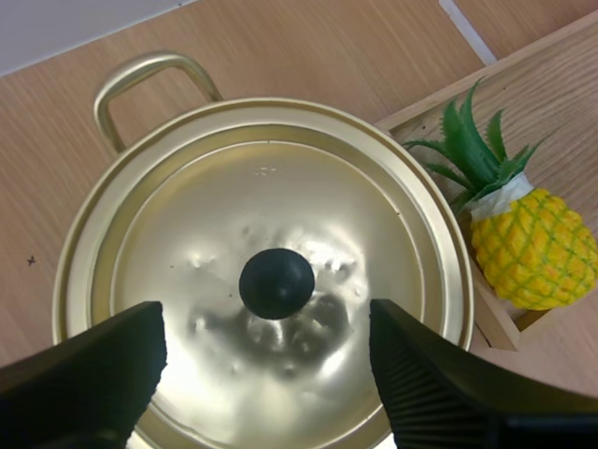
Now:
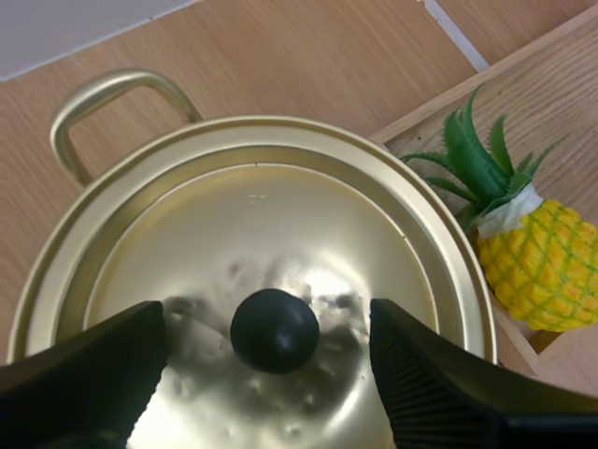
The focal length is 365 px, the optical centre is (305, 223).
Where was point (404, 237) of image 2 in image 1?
[398, 213]
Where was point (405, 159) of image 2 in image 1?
[409, 145]
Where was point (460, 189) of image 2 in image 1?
[457, 175]
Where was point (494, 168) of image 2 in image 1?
[489, 157]
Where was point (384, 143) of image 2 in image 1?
[389, 130]
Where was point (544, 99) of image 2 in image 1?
[548, 95]
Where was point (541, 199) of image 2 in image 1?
[531, 188]
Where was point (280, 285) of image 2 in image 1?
[284, 245]
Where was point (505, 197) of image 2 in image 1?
[496, 183]
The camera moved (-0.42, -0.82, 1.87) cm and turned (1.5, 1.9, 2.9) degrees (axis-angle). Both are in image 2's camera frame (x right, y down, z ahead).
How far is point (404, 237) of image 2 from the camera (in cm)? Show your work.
In image 1: (398, 213)
Lens distortion: small
Without the rotation = (398, 213) rotated by (-1.5, -1.9, -2.9) degrees = (385, 218)
Shift in x = 385 − 404 = -19 px
Pixels from centre = 385 − 305 = 80 px
Depth = (focal length × move right − pixels from centre × move ahead) ÷ shift = (365 × (-0.42) − 80 × 1.87) ÷ (-19) = (-153.3 − 149.6) ÷ (-19) = -302.9 ÷ (-19) = 15.9 cm
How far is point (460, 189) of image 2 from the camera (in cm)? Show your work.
In image 1: (457, 175)
Lens distortion: small
Without the rotation = (457, 175) rotated by (-1.5, -1.9, -2.9) degrees = (440, 178)
Shift in x = 440 − 460 = -20 px
Pixels from centre = 440 − 305 = 135 px
Depth = (focal length × move right − pixels from centre × move ahead) ÷ shift = (365 × (-0.42) − 135 × 1.87) ÷ (-20) = (-153.3 − 252.45) ÷ (-20) = -405.75 ÷ (-20) = 20.3 cm
